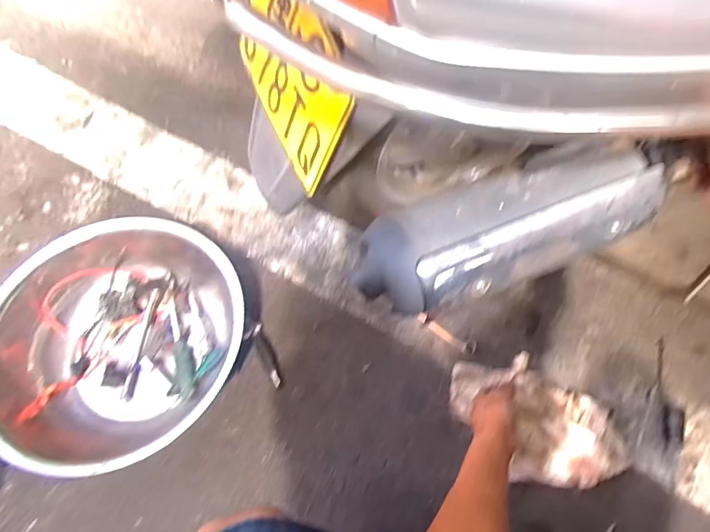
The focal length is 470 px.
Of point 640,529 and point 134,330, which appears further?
point 134,330

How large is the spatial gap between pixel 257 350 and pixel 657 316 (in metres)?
0.69

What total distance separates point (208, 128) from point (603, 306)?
2.703 ft

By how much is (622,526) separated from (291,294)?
0.62m

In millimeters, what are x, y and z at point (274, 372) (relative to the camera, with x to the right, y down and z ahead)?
(-128, 172, 769)

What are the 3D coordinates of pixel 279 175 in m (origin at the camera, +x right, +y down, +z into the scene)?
(-0.085, -0.103, 0.543)

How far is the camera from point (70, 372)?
2.608 feet

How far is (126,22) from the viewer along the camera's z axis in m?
1.11

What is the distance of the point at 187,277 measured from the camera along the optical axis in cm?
81.6

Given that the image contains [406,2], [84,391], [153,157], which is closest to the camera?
[406,2]

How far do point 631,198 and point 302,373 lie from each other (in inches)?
21.40

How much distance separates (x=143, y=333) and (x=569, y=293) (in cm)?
72.8

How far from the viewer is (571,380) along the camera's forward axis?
2.423ft

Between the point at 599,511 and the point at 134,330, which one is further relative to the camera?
the point at 134,330

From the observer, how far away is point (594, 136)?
1.664 feet

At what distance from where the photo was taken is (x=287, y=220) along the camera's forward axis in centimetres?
88.3

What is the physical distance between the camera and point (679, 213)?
0.78 m

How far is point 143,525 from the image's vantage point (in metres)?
0.72

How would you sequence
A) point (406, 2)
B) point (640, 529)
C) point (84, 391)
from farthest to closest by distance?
point (84, 391), point (640, 529), point (406, 2)

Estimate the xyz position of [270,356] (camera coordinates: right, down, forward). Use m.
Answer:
(-0.137, 0.150, 0.784)

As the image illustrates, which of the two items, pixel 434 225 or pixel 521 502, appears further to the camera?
pixel 521 502

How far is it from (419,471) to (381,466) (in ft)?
0.19

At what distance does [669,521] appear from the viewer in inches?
25.49
